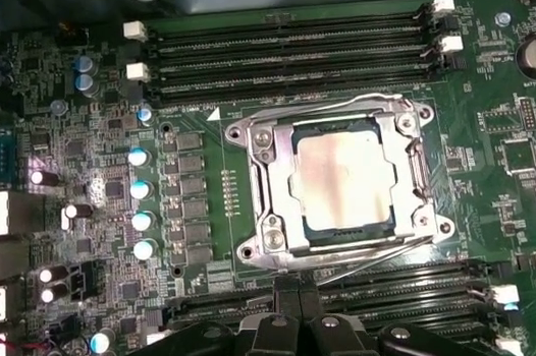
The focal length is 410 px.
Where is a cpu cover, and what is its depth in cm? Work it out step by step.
Pixel: (275, 188)
Edges: (253, 195), (426, 168)
Size in the image = √((426 − 253)² + (195 − 168)²) = 175 px
Real size ≈ 8.3 cm
Depth = focal length × real size / size in the image = 410 × 8.3 / 175 = 19.4 cm
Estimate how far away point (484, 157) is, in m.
0.20
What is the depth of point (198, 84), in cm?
19.6
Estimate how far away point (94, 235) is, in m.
0.18
